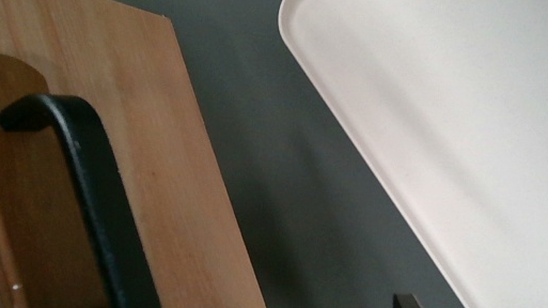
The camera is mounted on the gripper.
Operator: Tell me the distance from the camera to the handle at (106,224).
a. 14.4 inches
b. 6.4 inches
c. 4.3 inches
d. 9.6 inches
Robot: c.
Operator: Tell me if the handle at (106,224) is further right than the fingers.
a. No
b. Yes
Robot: a.
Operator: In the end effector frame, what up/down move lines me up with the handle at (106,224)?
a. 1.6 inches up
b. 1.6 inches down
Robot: a.
